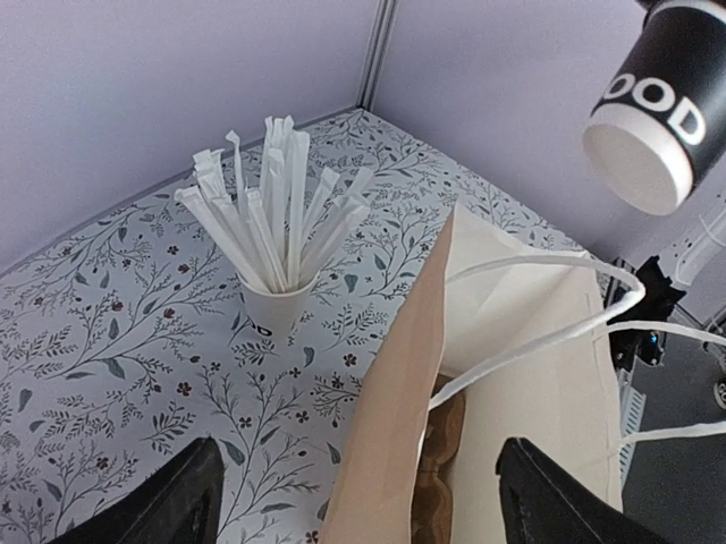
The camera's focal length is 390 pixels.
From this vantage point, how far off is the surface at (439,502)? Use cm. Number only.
31.0
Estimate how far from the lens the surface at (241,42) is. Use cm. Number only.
55.8
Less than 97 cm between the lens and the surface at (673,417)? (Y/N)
Y
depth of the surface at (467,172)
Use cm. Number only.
80.6
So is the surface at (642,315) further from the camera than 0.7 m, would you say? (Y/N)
N
